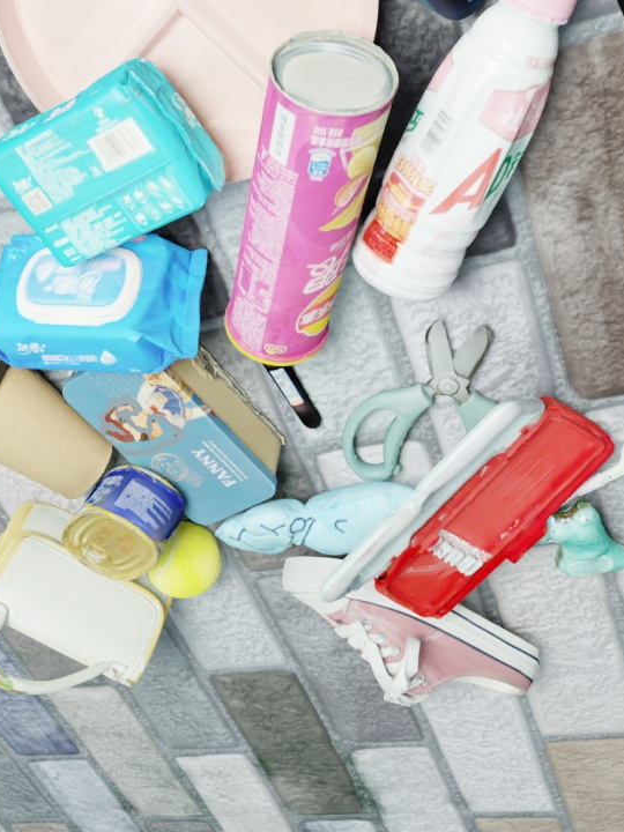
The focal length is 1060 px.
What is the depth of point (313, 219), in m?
0.60
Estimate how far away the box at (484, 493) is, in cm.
75.9
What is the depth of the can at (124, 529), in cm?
84.9
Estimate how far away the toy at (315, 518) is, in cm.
83.7
